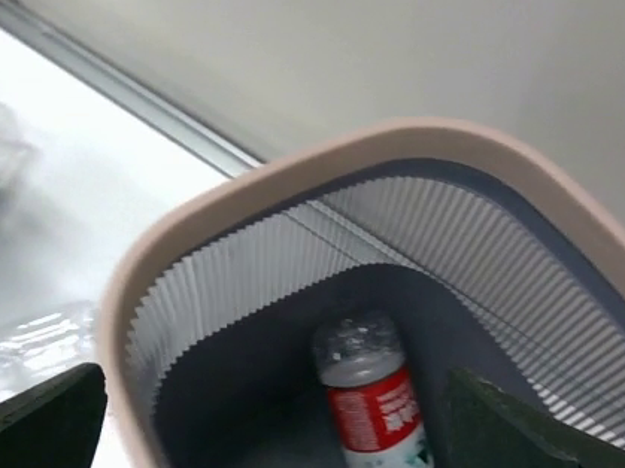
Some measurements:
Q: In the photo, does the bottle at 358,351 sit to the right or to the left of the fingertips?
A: right
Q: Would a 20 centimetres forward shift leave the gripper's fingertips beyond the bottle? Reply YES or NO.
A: YES
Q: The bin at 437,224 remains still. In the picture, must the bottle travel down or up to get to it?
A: up
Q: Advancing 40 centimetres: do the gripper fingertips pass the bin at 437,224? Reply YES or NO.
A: YES
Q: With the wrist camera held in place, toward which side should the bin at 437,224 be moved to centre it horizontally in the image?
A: left
